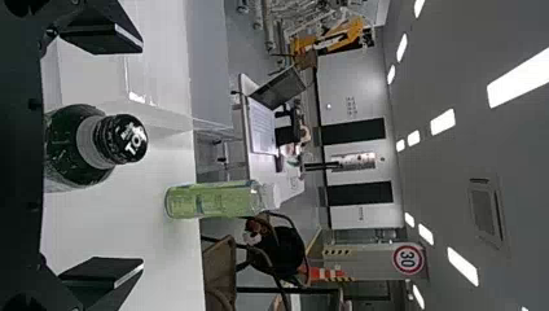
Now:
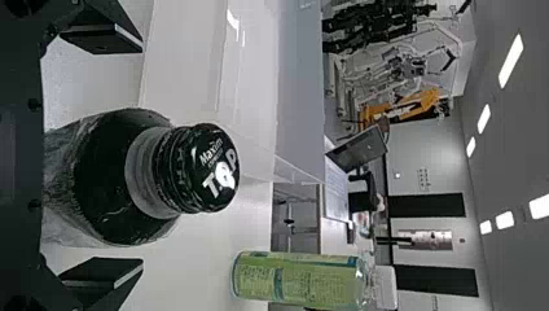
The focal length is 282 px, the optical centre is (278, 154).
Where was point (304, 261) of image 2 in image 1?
[216, 187]
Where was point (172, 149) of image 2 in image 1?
[104, 132]
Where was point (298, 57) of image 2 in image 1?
[203, 16]
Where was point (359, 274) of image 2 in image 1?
[253, 190]
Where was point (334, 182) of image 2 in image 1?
[260, 120]
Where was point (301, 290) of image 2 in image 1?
[215, 206]
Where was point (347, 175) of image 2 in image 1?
[273, 112]
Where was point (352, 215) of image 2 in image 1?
[280, 148]
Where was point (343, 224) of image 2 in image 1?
[271, 157]
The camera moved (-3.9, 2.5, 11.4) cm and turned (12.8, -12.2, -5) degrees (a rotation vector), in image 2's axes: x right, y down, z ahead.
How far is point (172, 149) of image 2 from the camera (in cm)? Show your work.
In image 1: (104, 132)
Lens distortion: small
Corrected for the turn = (104, 132) rotated by (-12.8, 12.2, 5) degrees = (178, 183)
Shift in y = 183 − 149 = 34 px
Pixels from centre = 183 − 154 = 29 px
Depth = (focal length × move down − pixels from centre × move ahead) / shift = (282 × 2.5 − 29 × 11.4) / 34 = (705 − 330.6) / 34 = 374.4 / 34 = 11.0 cm
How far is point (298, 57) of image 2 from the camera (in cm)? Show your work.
In image 1: (203, 16)
Lens distortion: small
Corrected for the turn = (203, 16) rotated by (-12.8, 12.2, 5) degrees = (277, 87)
Shift in y = 87 − 57 = 30 px
Pixels from centre = 87 − 154 = -67 px
Depth = (focal length × move down − pixels from centre × move ahead) / shift = (282 × 2.5 − (-67) × 11.4) / 30 = (705 − (-763.8)) / 30 = 1468.8 / 30 = 49.0 cm
